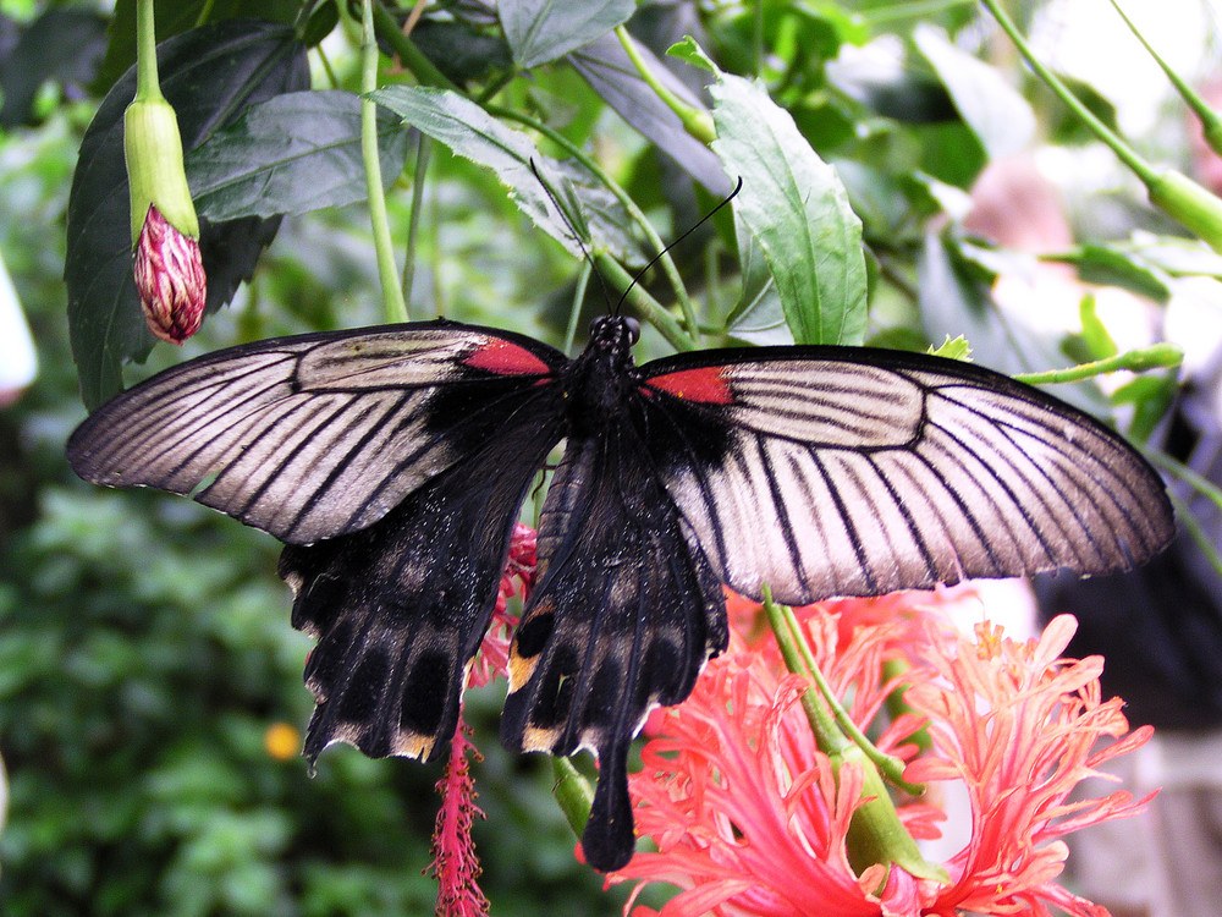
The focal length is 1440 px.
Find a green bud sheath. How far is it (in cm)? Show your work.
Position in the image: (157, 166)
Edges: (143, 99), (182, 234)
Apparent size = √((182 - 143)² + (234 - 99)²) = 141 px
Actual size ≈ 1.6 cm
Distance from the camera = focal length · actual size / apparent size = 1440 · 1.6 / 141 = 16.3 cm
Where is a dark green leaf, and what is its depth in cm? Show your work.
Position in the image: (104, 190)
Edges: (86, 402), (243, 25)
Apparent size = √((243 - 86)² + (402 - 25)²) = 408 px
Actual size ≈ 5.5 cm
Distance from the camera = focal length · actual size / apparent size = 1440 · 5.5 / 408 = 19.4 cm
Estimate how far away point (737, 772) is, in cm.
16.9
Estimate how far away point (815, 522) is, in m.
0.162
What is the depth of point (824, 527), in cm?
16.1
